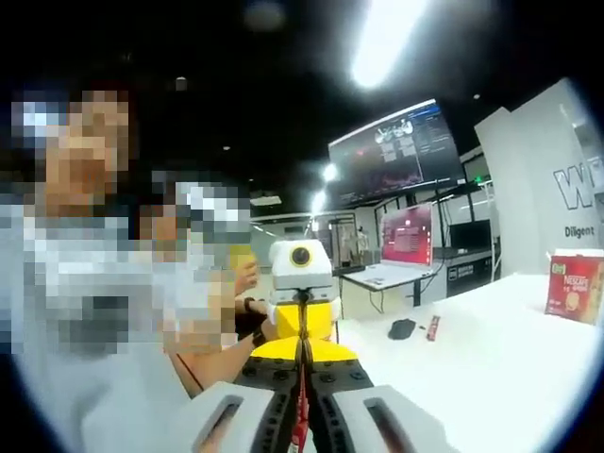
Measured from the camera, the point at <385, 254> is 888 millimeters away.
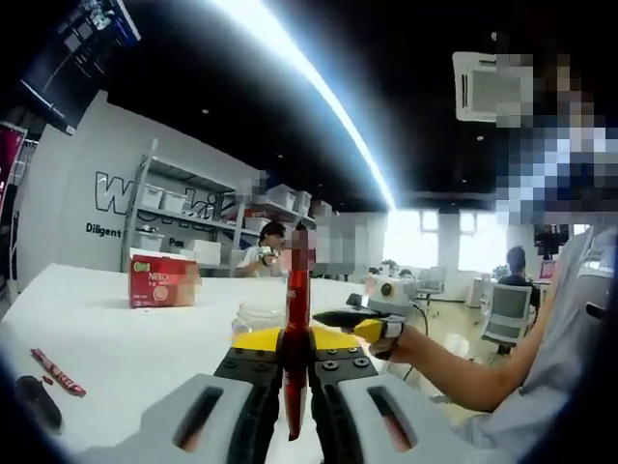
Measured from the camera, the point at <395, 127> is 2288 millimeters away.
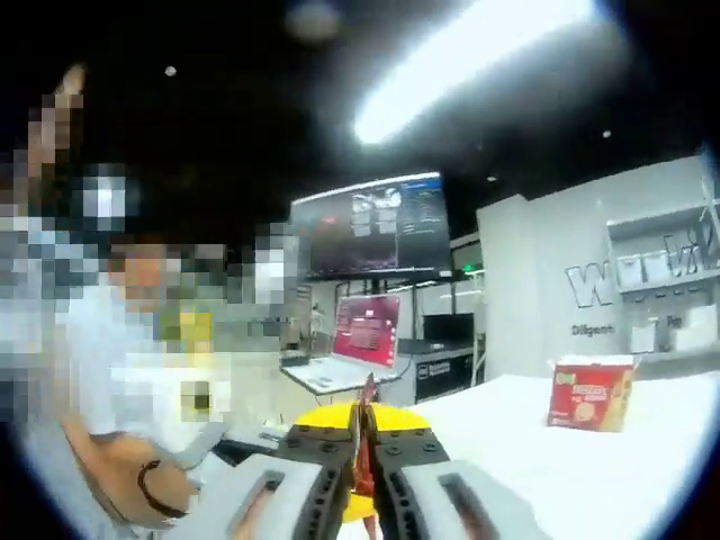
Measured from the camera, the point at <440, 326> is 3591 millimeters away.
